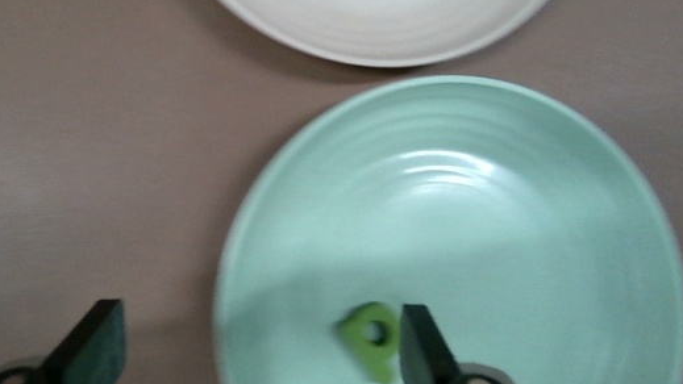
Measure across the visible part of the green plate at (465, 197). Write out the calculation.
Physical span ≈ 19.4 cm
Opposite edges: (222, 269), (678, 252)
Span in pixels = √((678 − 222)² + (269 − 252)²) = 456 px
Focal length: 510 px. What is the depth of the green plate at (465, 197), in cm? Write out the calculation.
Depth = focal length × physical span / span in pixels = 510 × 19.4 / 456 = 21.7 cm
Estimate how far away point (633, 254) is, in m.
0.224
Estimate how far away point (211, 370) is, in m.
0.225
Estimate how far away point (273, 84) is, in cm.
23.7
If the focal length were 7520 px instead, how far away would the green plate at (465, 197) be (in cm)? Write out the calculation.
Depth = focal length × physical span / span in pixels = 7520 × 19.4 / 456 = 319.9 cm
